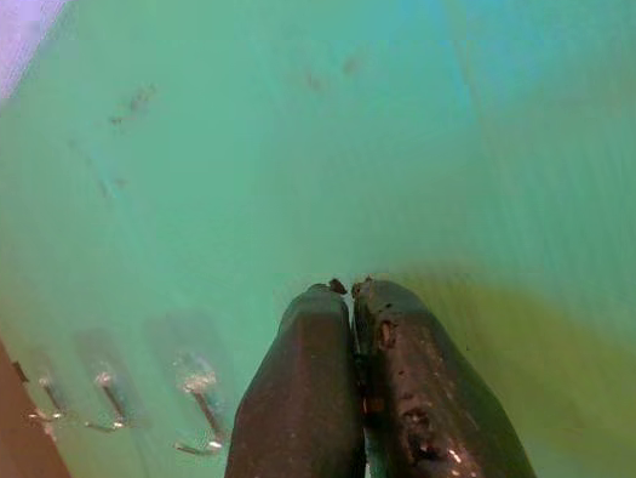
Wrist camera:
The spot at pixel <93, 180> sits 185 mm from the camera.
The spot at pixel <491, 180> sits 88 mm from the camera.
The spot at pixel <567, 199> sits 81 mm from the camera.
